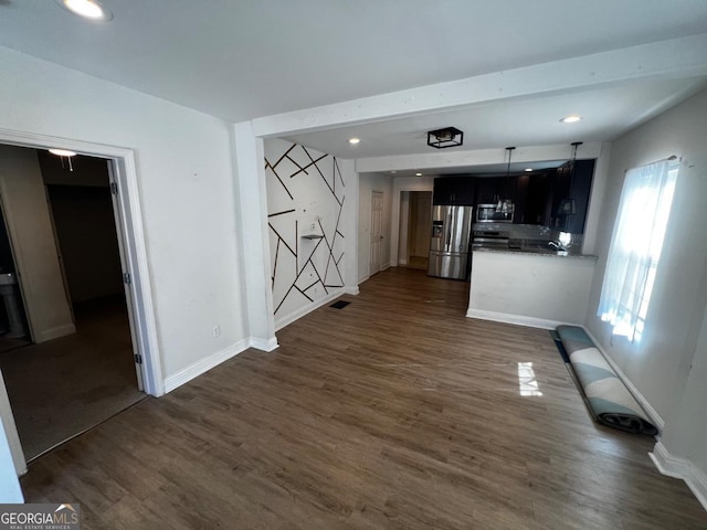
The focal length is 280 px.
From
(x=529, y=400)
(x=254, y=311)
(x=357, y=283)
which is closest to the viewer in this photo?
(x=529, y=400)

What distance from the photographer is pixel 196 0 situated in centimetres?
122

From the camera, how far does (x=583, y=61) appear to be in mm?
1642

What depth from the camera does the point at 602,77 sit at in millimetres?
1624

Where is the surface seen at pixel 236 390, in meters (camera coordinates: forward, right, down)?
(2.64, -1.08, 1.16)

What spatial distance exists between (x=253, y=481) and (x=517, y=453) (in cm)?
176

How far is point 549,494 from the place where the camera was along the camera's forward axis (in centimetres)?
167

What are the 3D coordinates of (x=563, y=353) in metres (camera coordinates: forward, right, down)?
(3.31, 2.45, 1.03)

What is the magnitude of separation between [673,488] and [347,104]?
3.37 m

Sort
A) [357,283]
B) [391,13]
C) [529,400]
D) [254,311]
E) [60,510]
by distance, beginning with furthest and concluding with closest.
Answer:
[357,283], [254,311], [529,400], [60,510], [391,13]

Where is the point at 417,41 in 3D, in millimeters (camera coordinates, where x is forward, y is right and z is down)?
(1522, 340, -1197)

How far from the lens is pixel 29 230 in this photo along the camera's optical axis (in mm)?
3363

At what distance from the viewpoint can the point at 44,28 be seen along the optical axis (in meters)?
1.42

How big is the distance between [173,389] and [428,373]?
7.98 ft

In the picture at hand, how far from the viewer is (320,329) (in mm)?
3961

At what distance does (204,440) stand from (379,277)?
16.7ft

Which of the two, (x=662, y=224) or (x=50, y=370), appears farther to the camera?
(x=50, y=370)

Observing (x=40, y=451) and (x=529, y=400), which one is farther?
(x=529, y=400)

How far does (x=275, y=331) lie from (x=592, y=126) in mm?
4318

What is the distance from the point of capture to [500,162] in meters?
4.15

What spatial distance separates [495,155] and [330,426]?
410 cm

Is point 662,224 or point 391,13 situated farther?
point 662,224

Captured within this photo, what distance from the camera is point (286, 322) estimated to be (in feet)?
13.4
